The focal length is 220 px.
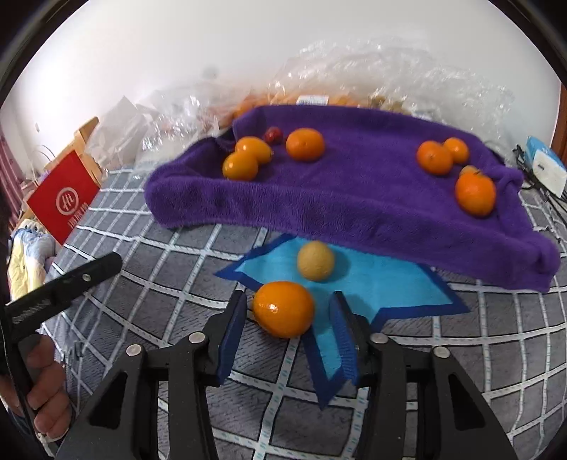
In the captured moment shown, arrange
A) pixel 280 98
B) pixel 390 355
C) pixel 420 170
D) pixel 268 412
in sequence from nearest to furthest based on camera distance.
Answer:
pixel 390 355, pixel 268 412, pixel 420 170, pixel 280 98

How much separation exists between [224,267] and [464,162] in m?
0.282

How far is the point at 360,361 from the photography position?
0.218 feet

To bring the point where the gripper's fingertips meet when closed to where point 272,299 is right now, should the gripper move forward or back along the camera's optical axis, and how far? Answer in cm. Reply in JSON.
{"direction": "back", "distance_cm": 2.3}

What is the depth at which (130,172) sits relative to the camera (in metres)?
0.273

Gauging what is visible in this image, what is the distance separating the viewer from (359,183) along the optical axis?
0.184 metres

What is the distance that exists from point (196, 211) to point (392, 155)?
0.212 m

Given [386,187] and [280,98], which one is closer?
[386,187]

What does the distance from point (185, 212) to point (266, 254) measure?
0.082 m

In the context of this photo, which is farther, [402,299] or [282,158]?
[282,158]

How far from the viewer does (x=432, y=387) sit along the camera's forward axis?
0.157 ft

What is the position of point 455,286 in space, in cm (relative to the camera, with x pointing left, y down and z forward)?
(-11.5, 3.1, 11.5)

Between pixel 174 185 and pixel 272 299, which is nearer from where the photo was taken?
pixel 272 299

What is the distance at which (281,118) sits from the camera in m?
0.280

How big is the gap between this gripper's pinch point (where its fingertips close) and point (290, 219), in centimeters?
5.5

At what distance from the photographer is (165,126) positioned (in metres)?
0.289

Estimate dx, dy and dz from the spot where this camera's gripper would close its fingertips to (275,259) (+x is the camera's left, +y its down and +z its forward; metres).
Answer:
(0.010, -0.024, 0.021)

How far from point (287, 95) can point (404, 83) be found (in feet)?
0.670

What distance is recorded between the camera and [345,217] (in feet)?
0.430

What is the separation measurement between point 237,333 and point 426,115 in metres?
0.347

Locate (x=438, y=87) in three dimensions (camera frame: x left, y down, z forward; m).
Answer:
(-0.248, -0.253, 0.226)

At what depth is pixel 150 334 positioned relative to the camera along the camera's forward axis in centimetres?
12.0

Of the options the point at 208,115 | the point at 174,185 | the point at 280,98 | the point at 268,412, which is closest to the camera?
the point at 268,412

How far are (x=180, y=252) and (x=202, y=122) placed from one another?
23.3 cm

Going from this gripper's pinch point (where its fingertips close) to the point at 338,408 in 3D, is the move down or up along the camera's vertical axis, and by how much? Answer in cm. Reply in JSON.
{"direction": "down", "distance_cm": 4.8}

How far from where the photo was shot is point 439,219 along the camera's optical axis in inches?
4.21

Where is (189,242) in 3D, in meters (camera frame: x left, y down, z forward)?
(0.083, 0.002, 0.171)
